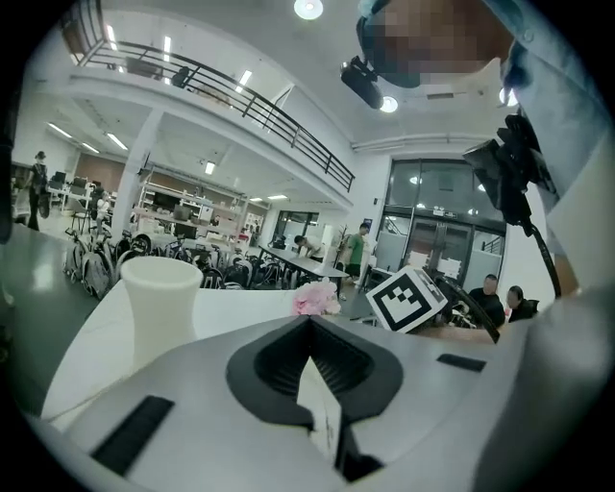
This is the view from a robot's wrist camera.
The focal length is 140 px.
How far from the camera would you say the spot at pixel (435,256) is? about 296.5cm
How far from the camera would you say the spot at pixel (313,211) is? about 557.0cm
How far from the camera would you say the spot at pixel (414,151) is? about 323.3cm
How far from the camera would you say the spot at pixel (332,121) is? about 359.2cm
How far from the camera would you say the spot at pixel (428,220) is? about 317.9cm
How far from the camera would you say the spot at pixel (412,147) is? about 326.9cm
